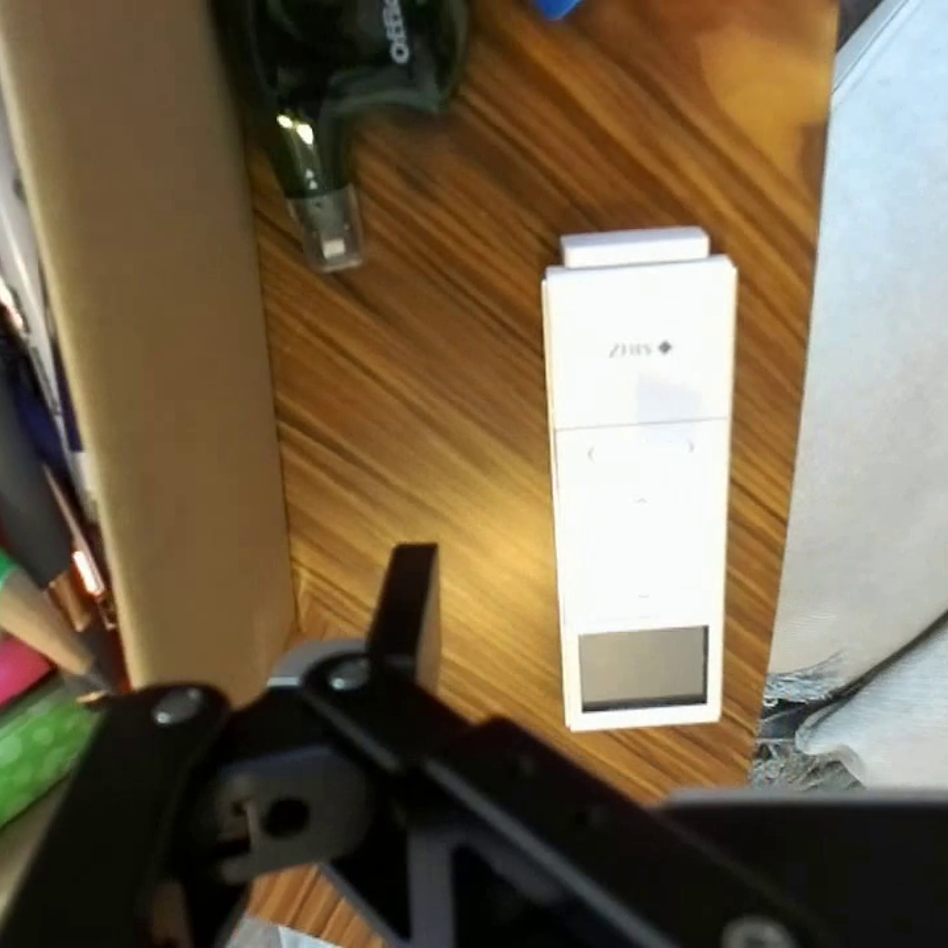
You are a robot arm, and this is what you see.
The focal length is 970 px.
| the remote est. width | 4.3 centimetres |
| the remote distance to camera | 23.8 centimetres |
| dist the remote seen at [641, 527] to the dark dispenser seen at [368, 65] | 12.1 centimetres |
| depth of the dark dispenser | 19.2 centimetres |
